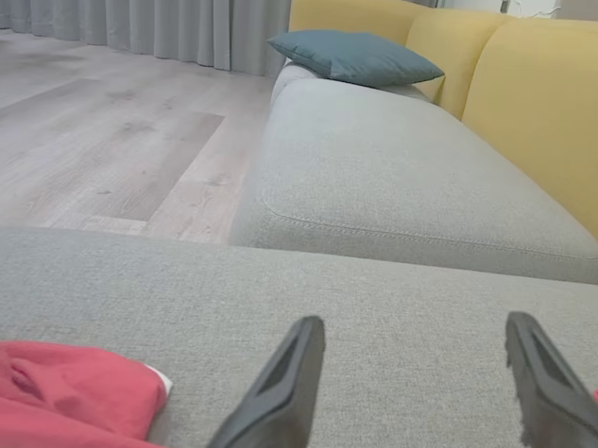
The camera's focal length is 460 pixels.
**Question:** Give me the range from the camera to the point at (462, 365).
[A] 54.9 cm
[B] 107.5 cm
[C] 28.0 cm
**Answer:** C

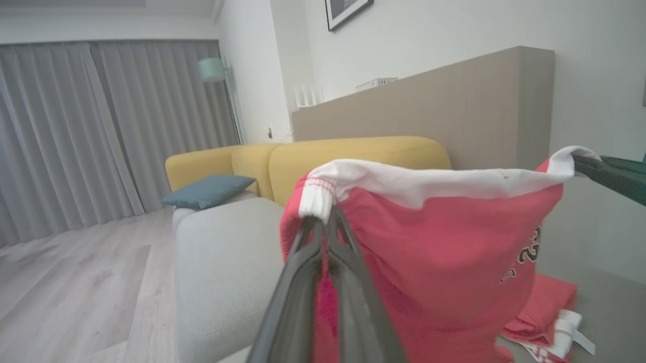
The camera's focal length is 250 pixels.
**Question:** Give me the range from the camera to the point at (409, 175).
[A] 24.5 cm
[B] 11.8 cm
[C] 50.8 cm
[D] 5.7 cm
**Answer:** B

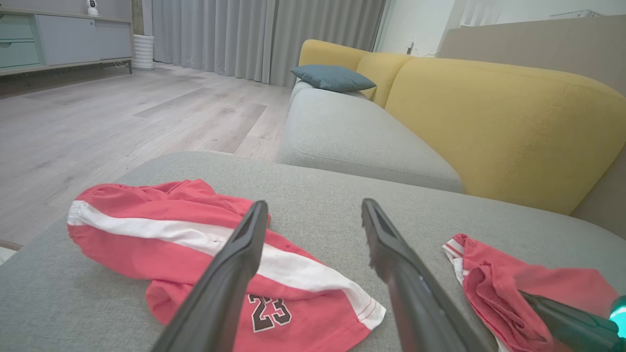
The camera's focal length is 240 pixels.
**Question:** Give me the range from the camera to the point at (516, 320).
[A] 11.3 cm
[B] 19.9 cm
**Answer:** B

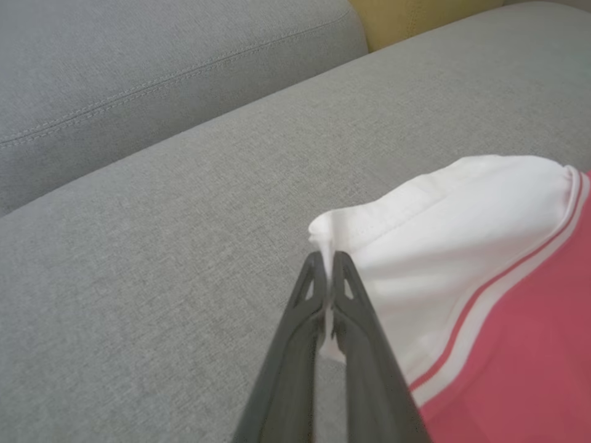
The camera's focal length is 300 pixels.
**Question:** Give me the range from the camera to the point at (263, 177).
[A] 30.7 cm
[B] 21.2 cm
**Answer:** B

